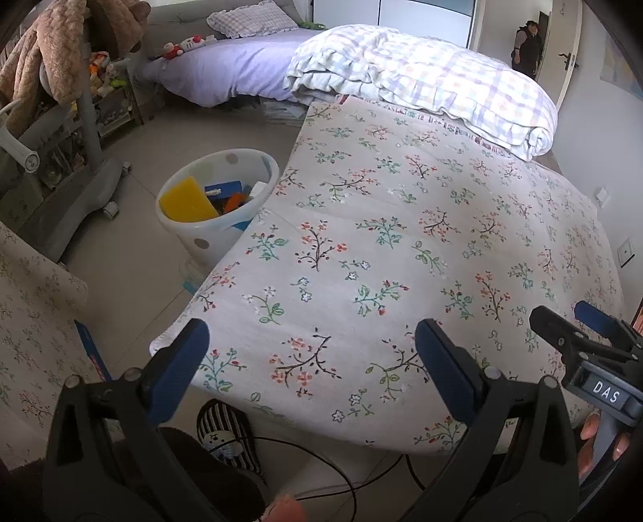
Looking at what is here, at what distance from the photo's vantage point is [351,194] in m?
0.290

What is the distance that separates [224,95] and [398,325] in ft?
3.517

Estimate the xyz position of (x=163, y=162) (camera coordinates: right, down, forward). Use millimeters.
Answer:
(-643, -391, 882)

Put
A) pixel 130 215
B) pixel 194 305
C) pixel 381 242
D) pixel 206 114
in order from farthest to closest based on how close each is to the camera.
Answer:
pixel 206 114, pixel 130 215, pixel 381 242, pixel 194 305

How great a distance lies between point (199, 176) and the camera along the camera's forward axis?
37.8 cm

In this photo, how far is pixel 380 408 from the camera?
158 mm

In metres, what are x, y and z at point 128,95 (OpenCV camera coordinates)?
(-1.182, -1.016, 1.010)

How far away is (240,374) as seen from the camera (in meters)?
0.171

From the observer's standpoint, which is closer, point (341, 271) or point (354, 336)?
point (354, 336)

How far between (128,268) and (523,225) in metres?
0.922

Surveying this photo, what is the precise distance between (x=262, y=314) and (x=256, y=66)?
853 millimetres

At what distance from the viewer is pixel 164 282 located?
56.4cm

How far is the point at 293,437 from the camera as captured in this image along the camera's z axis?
1.232ft

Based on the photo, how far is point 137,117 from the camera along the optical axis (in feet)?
3.749

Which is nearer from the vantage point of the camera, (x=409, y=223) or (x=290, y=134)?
(x=409, y=223)

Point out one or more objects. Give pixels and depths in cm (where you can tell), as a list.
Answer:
- purple bed (225,72): 74.5 cm
- yellow sponge-like block (187,201): 29.7 cm
- folded plaid blanket (422,84): 39.8 cm
- white polka-dot trash bin (219,231): 27.5 cm
- floral sheet (402,249): 24.7 cm
- grey wheeled stand (76,193)

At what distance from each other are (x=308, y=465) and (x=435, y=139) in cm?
66.5

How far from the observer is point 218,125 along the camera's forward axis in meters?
1.050
